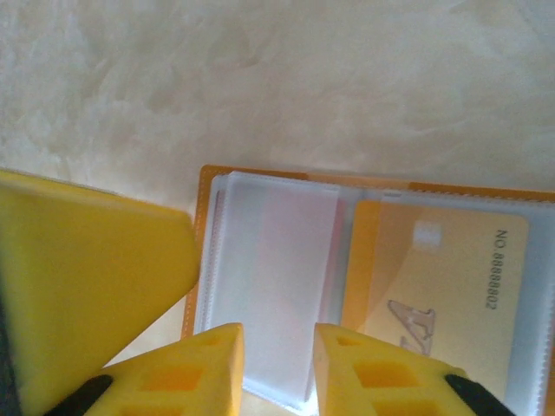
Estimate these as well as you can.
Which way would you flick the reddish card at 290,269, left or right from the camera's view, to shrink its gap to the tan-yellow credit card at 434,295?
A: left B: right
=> B: right
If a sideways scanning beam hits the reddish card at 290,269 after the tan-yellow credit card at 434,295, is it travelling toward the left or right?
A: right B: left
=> B: left
